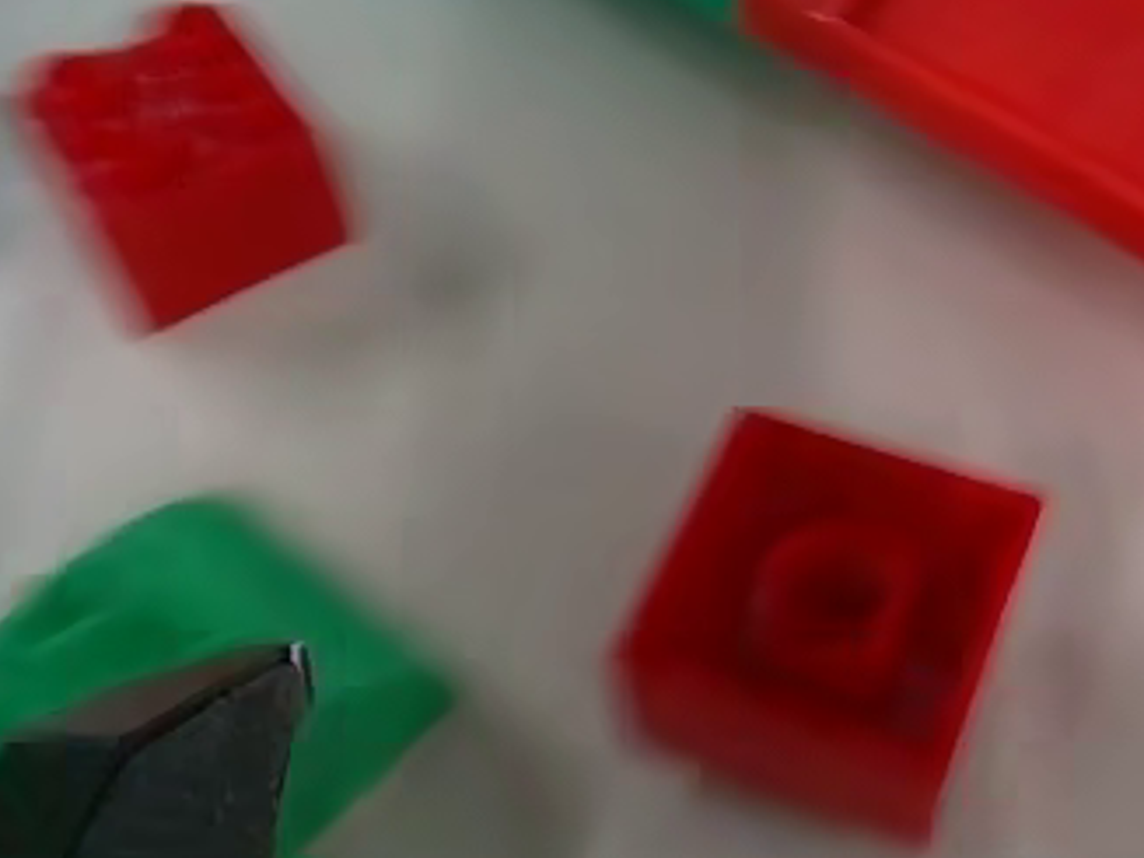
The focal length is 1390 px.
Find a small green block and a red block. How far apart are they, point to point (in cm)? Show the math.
Small green block: at (190, 583), depth ≈ 12.9 cm
Red block: at (802, 646), depth ≈ 11.9 cm
Difference across the image ≈ 5.7 cm
Depth difference = 12.9 - 11.9 = 1.0 cm
Straight-line distance = sqrt(difference across the image^2 + depth difference^2) = sqrt(5.7^2 + 1.0^2) = 5.8 cm
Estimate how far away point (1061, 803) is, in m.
0.135
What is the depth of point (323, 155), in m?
0.168
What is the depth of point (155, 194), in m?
0.160
